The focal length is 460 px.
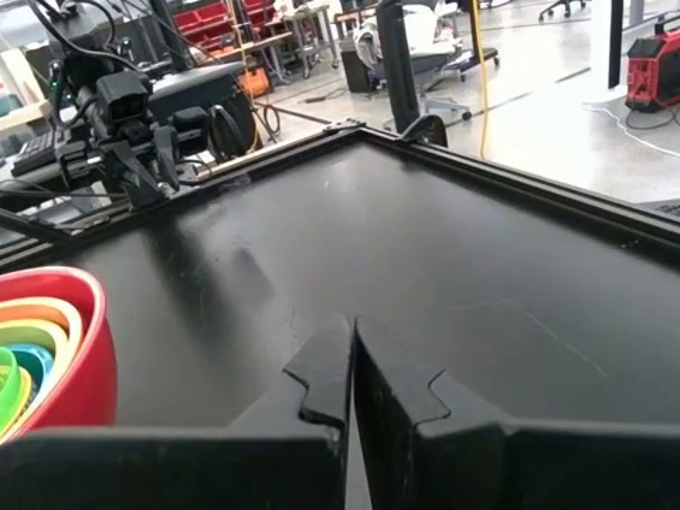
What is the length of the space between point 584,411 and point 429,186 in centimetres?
33.2

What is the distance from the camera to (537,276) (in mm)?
349

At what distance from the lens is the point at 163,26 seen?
1117 millimetres

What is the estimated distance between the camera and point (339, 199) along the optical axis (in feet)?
1.77

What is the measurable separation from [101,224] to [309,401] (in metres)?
0.60

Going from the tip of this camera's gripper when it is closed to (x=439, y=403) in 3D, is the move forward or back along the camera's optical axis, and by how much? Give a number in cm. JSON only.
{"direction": "back", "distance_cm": 4.5}

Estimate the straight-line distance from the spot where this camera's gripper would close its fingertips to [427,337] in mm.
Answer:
206

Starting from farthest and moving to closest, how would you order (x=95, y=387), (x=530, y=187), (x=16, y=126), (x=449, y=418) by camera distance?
(x=16, y=126) → (x=530, y=187) → (x=95, y=387) → (x=449, y=418)

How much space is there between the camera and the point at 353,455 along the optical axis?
0.754 ft

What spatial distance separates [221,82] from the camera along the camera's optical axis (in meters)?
1.15

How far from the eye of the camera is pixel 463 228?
0.43 metres

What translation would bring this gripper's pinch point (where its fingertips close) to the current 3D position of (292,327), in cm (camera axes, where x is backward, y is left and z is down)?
(-22.5, 3.6, 3.4)

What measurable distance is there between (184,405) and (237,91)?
1089 mm

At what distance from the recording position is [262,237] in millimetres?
483

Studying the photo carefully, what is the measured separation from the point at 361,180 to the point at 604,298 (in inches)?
12.82

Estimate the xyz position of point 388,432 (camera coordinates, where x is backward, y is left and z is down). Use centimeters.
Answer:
(-7.2, -0.7, 2.8)

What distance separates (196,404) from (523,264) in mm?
261

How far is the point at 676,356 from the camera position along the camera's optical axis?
0.27 metres

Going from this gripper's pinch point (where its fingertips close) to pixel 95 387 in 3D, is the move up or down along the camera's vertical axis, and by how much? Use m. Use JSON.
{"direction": "down", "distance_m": 0.042}

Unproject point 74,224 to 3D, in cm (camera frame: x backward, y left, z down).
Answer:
(-58.8, 35.9, -4.1)

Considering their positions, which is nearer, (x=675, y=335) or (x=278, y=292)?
(x=675, y=335)

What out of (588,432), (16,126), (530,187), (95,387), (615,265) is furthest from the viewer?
(16,126)

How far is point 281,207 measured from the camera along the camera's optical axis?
0.55 meters

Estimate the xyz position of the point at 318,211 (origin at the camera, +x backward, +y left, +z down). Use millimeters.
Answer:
(-517, 26, -49)

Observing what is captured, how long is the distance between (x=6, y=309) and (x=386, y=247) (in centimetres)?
29.6

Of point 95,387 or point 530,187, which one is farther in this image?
point 530,187
